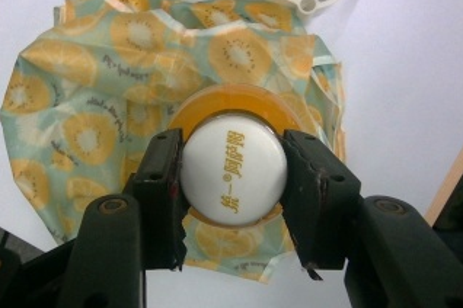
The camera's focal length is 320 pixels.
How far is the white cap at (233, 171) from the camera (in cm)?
9.7
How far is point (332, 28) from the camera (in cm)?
29.6
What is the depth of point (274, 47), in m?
0.23
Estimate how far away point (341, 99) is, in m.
0.29
